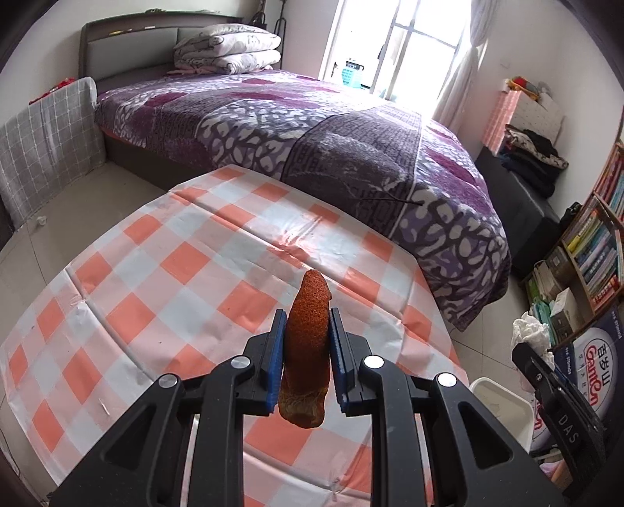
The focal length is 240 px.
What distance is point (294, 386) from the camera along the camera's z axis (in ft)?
0.31

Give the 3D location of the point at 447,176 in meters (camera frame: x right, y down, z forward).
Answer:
(0.361, -0.210, 0.518)

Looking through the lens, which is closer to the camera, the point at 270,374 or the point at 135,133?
the point at 270,374

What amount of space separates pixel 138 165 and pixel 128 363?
0.91 meters

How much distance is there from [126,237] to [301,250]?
0.29 metres

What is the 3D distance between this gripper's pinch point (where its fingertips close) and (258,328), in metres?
0.16

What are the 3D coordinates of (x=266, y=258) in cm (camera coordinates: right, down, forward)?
(-5.6, 0.0, 33.5)

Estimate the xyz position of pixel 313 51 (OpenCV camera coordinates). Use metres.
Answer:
(0.064, -2.111, 1.777)

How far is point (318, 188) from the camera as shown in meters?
0.48

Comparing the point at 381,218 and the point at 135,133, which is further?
the point at 135,133

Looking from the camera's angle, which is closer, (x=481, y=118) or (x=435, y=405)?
(x=435, y=405)

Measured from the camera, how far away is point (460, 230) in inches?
16.20

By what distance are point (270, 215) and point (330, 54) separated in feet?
8.21

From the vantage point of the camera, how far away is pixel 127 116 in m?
0.60

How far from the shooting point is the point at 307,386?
0.311 ft

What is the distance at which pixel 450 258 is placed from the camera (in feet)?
1.40

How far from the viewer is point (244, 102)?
59.1cm

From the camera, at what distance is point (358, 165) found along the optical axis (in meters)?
0.45

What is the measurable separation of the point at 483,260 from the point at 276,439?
0.48 meters

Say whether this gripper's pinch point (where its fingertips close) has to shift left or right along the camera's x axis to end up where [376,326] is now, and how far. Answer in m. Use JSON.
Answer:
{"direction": "right", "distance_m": 0.091}

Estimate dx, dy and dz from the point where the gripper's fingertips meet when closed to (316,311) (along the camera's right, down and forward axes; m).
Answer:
(0.005, -0.010, -0.020)

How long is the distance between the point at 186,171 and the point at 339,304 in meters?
0.60

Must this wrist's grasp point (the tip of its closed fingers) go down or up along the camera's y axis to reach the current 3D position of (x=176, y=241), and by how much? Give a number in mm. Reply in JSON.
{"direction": "up", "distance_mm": 60}

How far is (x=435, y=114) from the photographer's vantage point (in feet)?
5.48

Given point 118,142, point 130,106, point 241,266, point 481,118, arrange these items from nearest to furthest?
point 241,266, point 130,106, point 118,142, point 481,118

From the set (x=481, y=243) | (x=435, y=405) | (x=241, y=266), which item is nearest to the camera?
(x=435, y=405)
